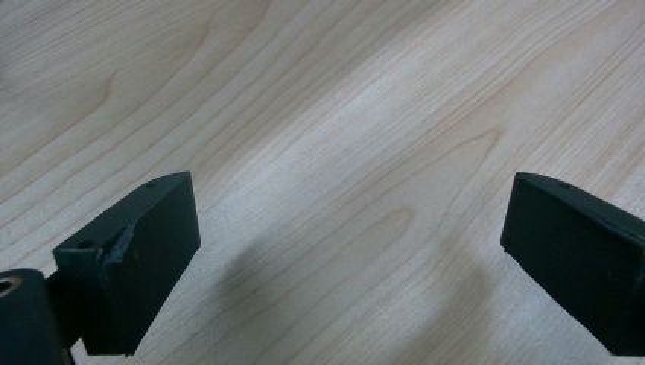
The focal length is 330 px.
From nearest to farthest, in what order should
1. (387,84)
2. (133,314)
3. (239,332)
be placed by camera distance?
(133,314) → (239,332) → (387,84)

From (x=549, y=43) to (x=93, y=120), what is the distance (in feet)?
0.76

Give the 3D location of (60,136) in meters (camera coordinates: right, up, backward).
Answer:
(-0.124, 0.022, -0.154)

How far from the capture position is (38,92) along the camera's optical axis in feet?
0.55

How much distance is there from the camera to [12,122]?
0.16m

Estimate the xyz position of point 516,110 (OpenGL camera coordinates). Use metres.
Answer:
(0.089, 0.033, -0.151)

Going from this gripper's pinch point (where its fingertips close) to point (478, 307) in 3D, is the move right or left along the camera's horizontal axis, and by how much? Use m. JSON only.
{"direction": "right", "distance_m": 0.045}

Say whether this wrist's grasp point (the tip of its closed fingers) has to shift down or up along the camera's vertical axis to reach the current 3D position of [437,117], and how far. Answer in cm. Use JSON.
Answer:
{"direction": "up", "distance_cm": 3.7}

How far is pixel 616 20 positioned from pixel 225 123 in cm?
20.8

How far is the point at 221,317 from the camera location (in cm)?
11.8

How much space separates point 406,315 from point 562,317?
5.2cm

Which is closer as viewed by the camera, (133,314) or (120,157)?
(133,314)

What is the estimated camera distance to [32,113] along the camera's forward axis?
6.32 inches

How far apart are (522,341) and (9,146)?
0.23 m

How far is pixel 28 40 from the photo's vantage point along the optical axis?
0.602ft

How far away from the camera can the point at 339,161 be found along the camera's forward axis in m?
0.14

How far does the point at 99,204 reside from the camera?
0.14 m

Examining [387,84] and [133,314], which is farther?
[387,84]

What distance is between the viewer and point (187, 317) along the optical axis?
11.8 cm

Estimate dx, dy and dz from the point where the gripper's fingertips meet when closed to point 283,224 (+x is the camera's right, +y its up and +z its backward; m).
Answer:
(-0.025, -0.009, -0.020)

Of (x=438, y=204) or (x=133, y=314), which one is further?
(x=438, y=204)

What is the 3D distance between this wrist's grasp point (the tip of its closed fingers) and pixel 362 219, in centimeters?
2.2

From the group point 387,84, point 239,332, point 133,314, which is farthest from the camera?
point 387,84

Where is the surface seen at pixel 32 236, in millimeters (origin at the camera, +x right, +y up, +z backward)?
(-119, -22, -135)

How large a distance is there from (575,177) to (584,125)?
0.093ft

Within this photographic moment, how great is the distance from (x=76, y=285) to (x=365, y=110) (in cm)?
12.7

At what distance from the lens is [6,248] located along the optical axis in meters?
0.13
